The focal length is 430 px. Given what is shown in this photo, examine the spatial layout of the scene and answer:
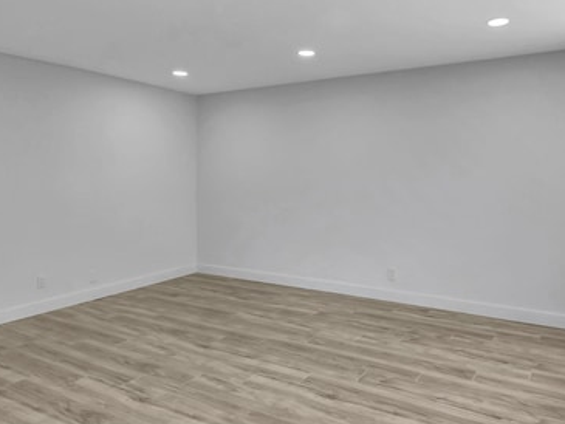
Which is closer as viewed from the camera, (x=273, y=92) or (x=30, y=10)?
(x=30, y=10)

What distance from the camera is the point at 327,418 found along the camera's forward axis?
2.52 m

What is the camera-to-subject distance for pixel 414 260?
447 centimetres

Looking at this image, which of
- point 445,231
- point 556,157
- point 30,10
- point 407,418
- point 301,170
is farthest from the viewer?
point 301,170

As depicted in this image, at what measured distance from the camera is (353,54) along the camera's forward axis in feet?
12.5

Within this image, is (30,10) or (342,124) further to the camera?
(342,124)

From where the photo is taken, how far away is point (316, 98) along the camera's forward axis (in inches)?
198

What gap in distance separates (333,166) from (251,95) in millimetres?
1549

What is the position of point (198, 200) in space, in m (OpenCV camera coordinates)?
(-1.15, -0.19, 6.26)

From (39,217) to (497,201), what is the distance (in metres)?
4.53

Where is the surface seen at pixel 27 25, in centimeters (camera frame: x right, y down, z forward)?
(-188, -140, 329)

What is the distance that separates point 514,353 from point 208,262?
412cm

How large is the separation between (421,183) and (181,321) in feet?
9.00

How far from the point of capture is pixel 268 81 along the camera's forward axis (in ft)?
16.6

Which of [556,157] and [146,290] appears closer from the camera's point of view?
[556,157]

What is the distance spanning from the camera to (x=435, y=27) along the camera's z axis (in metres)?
2.97

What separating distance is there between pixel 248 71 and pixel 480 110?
2452mm

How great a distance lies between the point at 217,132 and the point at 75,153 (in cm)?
181

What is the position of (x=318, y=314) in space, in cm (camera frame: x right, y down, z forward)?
(38, 101, 435)

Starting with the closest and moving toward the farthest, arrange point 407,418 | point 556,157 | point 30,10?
point 407,418
point 30,10
point 556,157

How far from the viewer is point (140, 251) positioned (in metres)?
5.58

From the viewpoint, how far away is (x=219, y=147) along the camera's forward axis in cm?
596

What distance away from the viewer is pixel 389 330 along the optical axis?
3.85 metres
